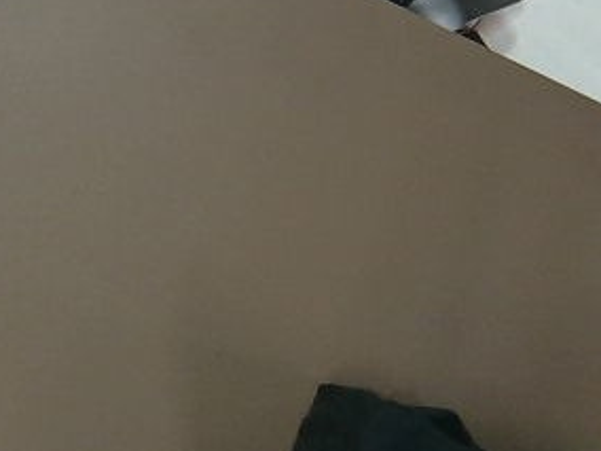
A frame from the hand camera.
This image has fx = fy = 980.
Q: depth of the spot at 17,94
Options: 0.14 m | 0.29 m
A: 0.29 m
Q: How far is the spot at 136,73 from me, looking through this camera?
Options: 0.12 m | 0.19 m | 0.31 m | 0.08 m
A: 0.31 m
Q: Work out how far the spot at 17,94 is from the spot at 242,115.
Options: 0.12 m | 0.07 m
A: 0.07 m
Q: Guess how far the spot at 288,109 is from the lens.
Options: 0.54 m | 0.32 m
A: 0.32 m
Q: Find the depth of the spot at 284,123.
Options: 0.16 m | 0.32 m | 0.22 m
A: 0.32 m
Q: Kindly provide the distance between the spot at 288,109 and the spot at 136,73.
Options: 0.05 m | 0.03 m
A: 0.05 m
Q: Could you estimate how far the spot at 242,115 is from the camera?
Options: 0.31 m | 0.21 m
A: 0.31 m
Q: How far do you reckon the spot at 299,5 is from the spot at 284,123?
Options: 0.05 m | 0.08 m
A: 0.05 m
